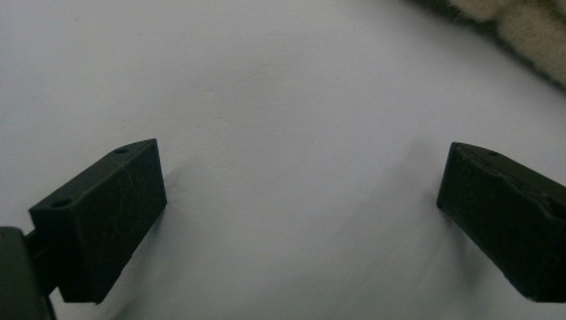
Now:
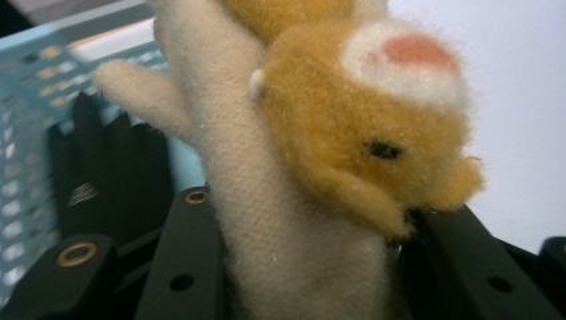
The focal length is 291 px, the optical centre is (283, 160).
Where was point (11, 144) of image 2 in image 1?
out of view
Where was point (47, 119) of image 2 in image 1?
out of view
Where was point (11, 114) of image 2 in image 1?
out of view
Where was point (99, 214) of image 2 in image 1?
out of view
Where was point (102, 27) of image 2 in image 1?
out of view
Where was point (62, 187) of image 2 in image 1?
out of view
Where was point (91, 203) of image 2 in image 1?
out of view
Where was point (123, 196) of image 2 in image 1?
out of view
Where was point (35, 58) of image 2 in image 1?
out of view
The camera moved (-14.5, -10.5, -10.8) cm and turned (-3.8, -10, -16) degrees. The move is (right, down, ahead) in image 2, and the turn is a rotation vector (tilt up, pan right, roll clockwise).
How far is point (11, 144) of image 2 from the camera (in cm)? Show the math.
Same point in image 1: out of view, so can't triangulate
Depth by eye ≈ 21.7 cm
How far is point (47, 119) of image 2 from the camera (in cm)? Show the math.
Same point in image 1: out of view, so can't triangulate
Depth by eye ≈ 26.1 cm
